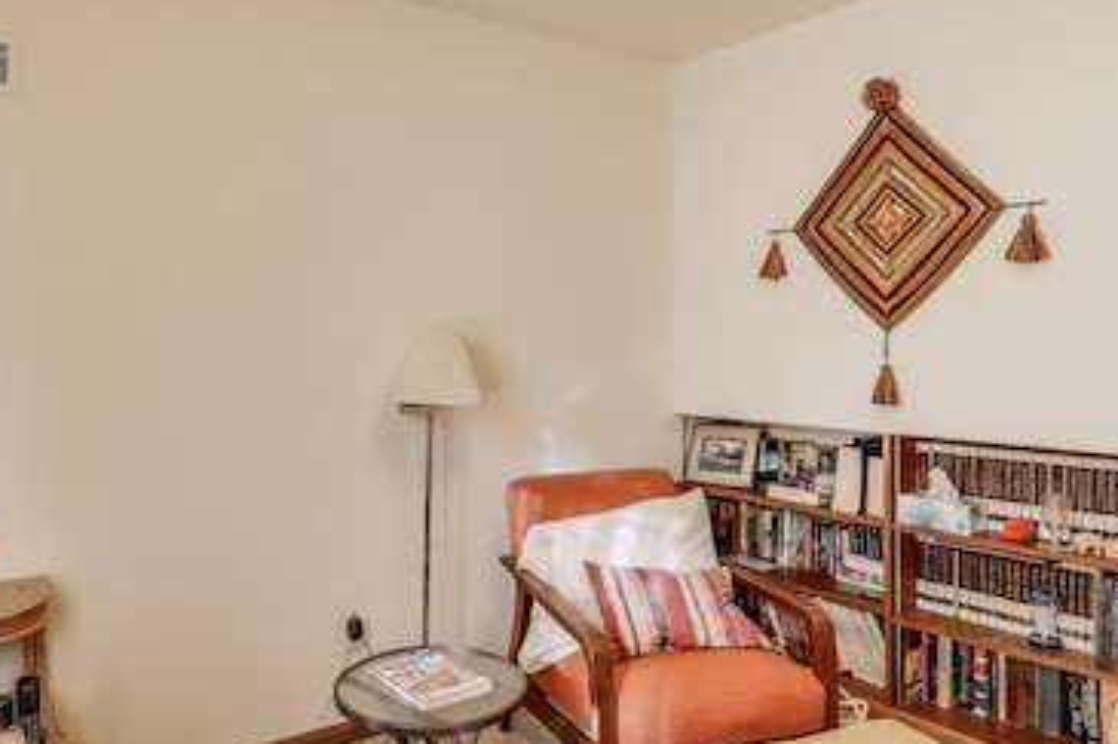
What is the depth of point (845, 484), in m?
3.117
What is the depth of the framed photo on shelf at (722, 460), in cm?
359.4
